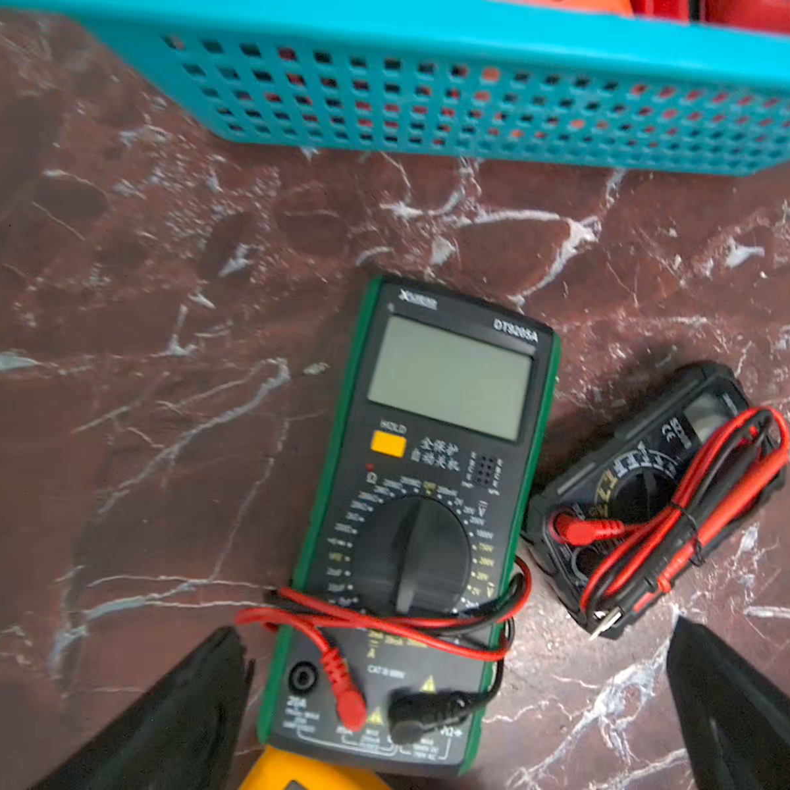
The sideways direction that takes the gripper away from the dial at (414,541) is right.
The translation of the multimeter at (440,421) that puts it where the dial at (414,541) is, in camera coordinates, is 0.009 meters to the left, 0.041 meters down and 0.015 meters back.
